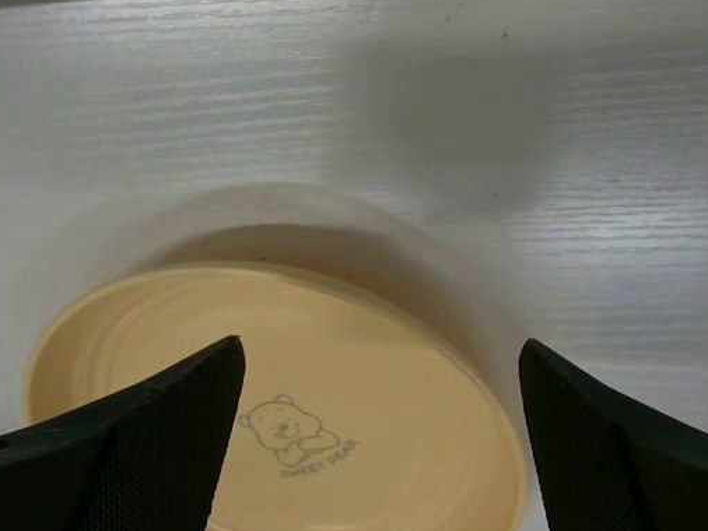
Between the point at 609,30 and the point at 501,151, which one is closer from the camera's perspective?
the point at 609,30

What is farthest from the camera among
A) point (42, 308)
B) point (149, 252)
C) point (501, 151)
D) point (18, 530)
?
point (42, 308)

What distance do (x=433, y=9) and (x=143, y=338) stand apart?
16.0cm

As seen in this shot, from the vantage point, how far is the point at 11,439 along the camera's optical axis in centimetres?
8.4

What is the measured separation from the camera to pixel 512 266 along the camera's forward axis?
17.9 cm

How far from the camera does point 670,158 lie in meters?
0.152

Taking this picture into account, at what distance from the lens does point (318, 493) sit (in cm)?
25.4

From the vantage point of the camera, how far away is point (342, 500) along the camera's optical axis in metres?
0.254

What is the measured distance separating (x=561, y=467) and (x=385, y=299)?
10.0 centimetres

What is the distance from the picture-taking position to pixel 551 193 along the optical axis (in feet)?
0.539

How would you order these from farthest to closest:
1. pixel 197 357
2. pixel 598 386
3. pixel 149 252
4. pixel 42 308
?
1. pixel 42 308
2. pixel 149 252
3. pixel 197 357
4. pixel 598 386

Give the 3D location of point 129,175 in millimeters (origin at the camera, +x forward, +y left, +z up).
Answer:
(189, 74, 30)

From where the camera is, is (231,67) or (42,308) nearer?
(231,67)

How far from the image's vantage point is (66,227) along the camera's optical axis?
0.669ft

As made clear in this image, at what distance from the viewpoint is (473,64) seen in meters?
0.151

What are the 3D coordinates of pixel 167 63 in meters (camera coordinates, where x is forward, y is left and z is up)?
(0.167, 0.055, 0.059)

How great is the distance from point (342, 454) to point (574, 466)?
15.5 cm

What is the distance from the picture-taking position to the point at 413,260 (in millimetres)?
185

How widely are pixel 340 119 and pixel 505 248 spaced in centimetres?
6.6

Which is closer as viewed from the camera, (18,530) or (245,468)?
(18,530)

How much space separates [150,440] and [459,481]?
0.540 ft

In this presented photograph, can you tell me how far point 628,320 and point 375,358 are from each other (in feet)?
0.299

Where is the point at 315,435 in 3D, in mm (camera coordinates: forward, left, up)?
(234, 16, -72)
